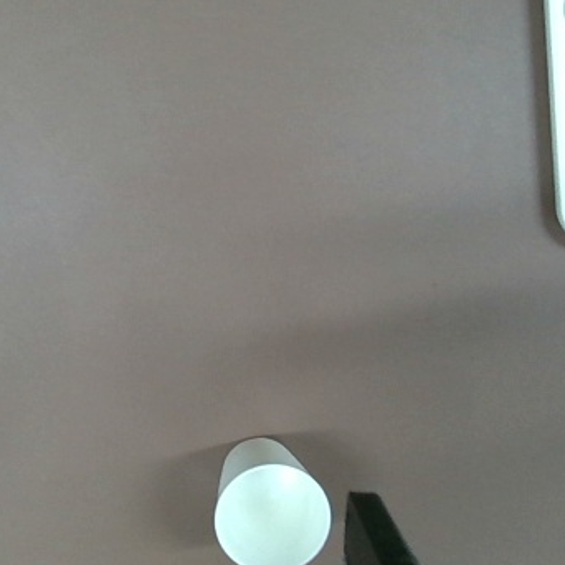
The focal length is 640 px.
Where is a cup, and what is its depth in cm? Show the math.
Position in the image: (275, 509)
Edges: (223, 547), (307, 472)
Size in pixels = √((307 - 223)² + (547 - 472)²) = 113 px
True size ≈ 7.3 cm
Depth = focal length × true size / size in pixels = 640 × 7.3 / 113 = 41.3 cm
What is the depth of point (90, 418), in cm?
50.1
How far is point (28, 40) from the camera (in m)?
0.470
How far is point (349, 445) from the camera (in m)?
0.505
